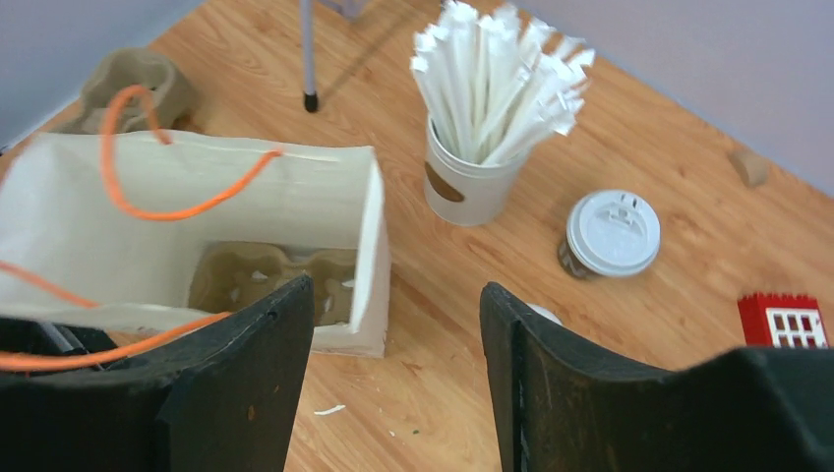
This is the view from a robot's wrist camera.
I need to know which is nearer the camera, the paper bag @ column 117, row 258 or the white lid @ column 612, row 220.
Going with the paper bag.
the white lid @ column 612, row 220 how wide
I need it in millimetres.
Close to 87 mm.
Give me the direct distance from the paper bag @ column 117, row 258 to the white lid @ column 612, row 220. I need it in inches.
About 17.4 in apart.
